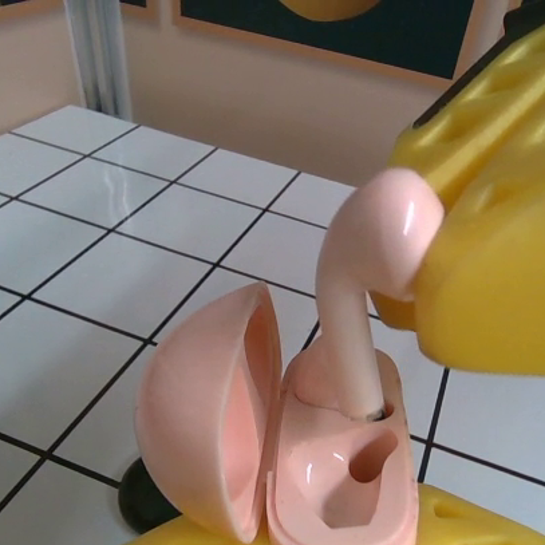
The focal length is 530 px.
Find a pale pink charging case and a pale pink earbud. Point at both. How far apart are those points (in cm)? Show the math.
Pale pink charging case: pixel (291, 451), depth ≈ 7.7 cm
Pale pink earbud: pixel (379, 235), depth ≈ 5.9 cm
Difference in the image plane ≈ 3.1 cm
Depth difference = 7.7 − 5.9 = 1.8 cm
Total distance = √(difference in the image plane² + depth difference²) = √(3.1² + 1.8²) = 3.6 cm
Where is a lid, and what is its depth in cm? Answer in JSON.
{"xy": [210, 387], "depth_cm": 6.5}
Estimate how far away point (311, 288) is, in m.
0.43
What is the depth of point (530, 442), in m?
0.34
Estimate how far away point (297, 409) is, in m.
0.09
